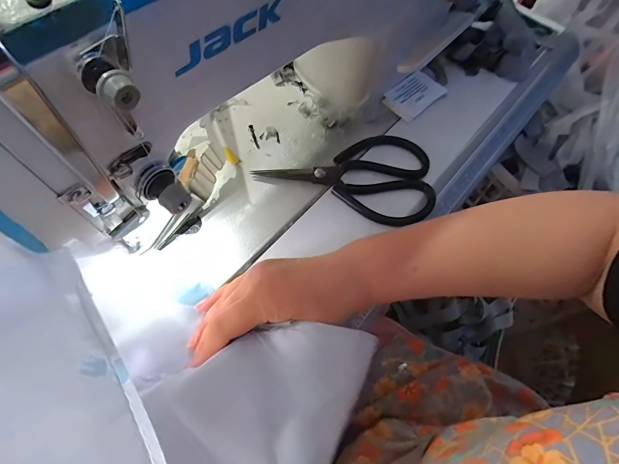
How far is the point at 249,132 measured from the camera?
39.4 cm

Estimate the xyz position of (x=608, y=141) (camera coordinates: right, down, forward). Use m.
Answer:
(0.527, -0.159, 0.616)

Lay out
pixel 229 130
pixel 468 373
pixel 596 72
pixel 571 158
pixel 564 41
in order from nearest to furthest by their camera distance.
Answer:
pixel 229 130, pixel 468 373, pixel 564 41, pixel 571 158, pixel 596 72

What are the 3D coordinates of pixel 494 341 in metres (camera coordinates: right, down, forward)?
(0.338, 0.201, 0.640)

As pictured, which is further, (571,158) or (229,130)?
(571,158)

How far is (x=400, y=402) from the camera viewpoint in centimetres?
41.5

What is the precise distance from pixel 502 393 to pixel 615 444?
10.52 inches

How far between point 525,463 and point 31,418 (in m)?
0.247

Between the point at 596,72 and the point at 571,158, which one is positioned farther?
the point at 596,72

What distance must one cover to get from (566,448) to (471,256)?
0.453 ft

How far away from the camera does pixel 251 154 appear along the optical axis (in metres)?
0.383

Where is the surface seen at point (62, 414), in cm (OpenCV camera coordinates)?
(-9.8, 7.2, 13.9)

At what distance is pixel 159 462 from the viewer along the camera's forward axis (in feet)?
0.462

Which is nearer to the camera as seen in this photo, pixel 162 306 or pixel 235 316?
pixel 235 316

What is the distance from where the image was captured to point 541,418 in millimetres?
226

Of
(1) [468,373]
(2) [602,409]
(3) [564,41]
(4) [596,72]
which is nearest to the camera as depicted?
(2) [602,409]

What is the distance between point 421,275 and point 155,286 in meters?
0.228

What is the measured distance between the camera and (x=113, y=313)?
287mm

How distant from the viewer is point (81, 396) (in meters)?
0.150

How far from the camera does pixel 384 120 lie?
1.348 feet

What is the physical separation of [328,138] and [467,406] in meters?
0.350

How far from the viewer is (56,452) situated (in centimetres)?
12.6

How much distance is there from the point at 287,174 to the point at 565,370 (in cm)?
88.1
